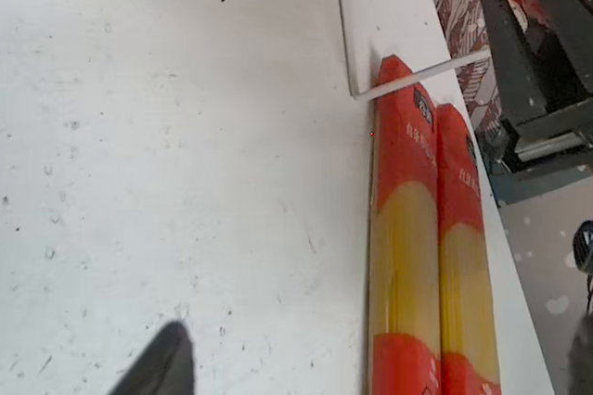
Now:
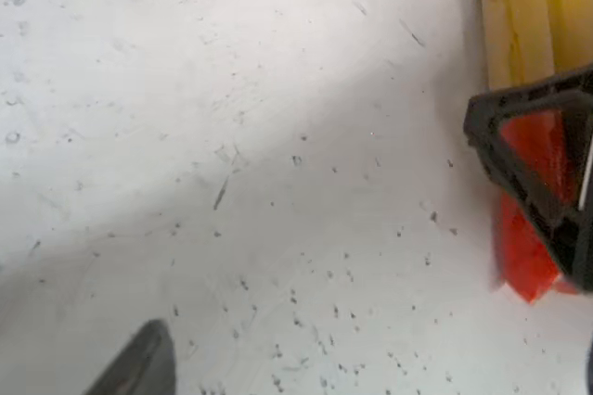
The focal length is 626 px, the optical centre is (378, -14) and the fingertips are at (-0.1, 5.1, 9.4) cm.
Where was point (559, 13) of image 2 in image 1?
[423, 257]
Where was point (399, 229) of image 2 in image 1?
out of view
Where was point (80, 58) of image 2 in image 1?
[104, 193]
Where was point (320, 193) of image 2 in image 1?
[231, 366]
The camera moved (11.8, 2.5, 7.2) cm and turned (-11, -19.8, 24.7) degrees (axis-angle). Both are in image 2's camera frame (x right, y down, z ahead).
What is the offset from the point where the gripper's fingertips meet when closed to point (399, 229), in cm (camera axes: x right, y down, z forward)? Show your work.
In image 1: out of view, so can't triangulate
Depth by eye ≈ 24.1 cm
Right of the camera ≈ 0.8 cm
Down from the camera ≈ 8.7 cm
From the fingertips = (right, down, depth) - fingertips = (0.8, 8.7, 24.1) - (-0.1, 5.1, 9.4) = (0.9, 3.6, 14.7) cm
Is that point where the fingertips would close? no
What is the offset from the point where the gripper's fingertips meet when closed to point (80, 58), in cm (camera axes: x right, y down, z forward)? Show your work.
In image 1: (104, 193)
Lens distortion: small
Without the rotation = (104, 193) rotated by (11, 19.8, -24.7) degrees = (411, 101)
Shift in x = 411 - 80 = 331 px
Pixels from centre = 411 - 378 = 33 px
Depth = (focal length * move right - pixels from centre * move ahead) / shift = (626 * 11.8 - 33 * 7.2) / 331 = (7386.8 - 237.6) / 331 = 7149.2 / 331 = 21.6 cm
Right of the camera ≈ -10.3 cm
Down from the camera ≈ 2.3 cm
From the fingertips = (right, down, depth) - fingertips = (-10.3, 2.3, 21.6) - (-0.1, 5.1, 9.4) = (-10.2, -2.8, 12.2) cm
Is that point where the fingertips would close? no
